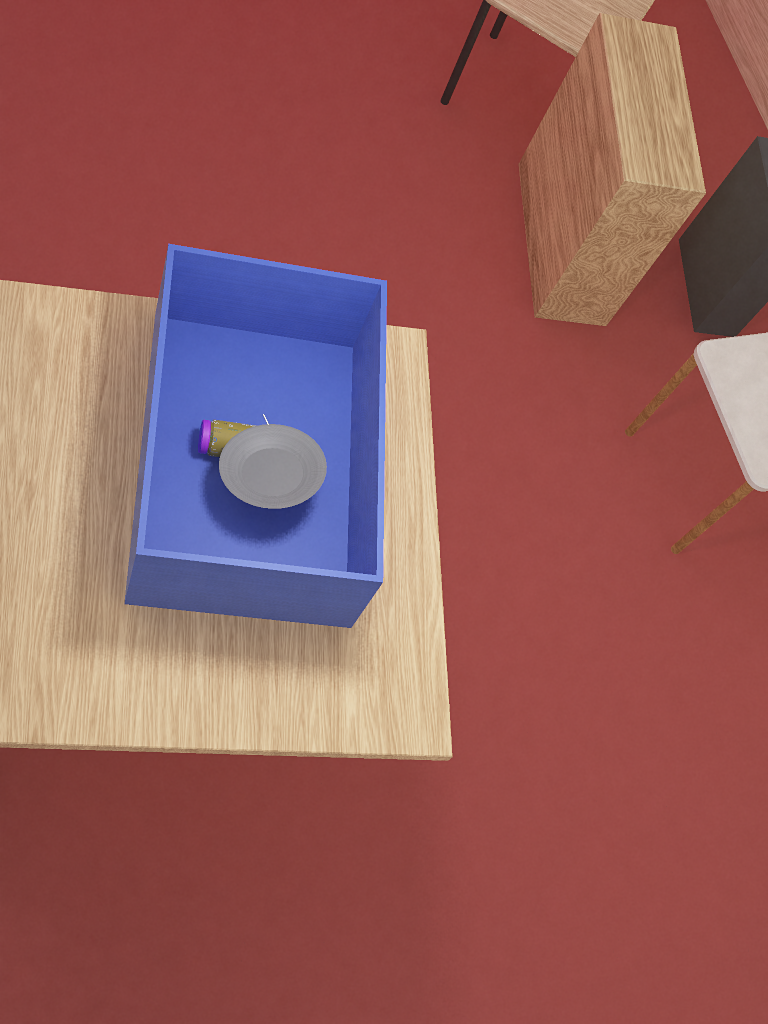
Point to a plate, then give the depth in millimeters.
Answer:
(272, 466), 2302 millimeters

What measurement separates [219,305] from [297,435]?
1.009ft

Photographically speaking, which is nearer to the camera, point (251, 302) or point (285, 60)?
point (251, 302)

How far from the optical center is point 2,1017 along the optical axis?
8.871 ft

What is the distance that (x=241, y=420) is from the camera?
2.412m

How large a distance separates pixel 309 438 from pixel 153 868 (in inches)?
46.14

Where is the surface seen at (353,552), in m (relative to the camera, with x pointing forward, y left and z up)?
(2.303, 0.055, -0.072)

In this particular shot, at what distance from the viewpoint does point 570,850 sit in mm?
3188

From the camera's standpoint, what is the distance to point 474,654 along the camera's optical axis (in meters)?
3.345

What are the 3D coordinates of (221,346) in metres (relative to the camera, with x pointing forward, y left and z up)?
(2.469, 0.312, 0.317)

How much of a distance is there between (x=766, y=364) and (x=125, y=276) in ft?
5.750

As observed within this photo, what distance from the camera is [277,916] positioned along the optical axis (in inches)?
115.63

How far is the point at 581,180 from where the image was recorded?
358.8 centimetres

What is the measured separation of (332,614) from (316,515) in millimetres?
220

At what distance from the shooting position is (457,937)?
3.024m

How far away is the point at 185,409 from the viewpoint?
7.844 feet

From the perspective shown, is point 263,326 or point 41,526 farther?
point 263,326

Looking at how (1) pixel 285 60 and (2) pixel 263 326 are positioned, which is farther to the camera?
(1) pixel 285 60
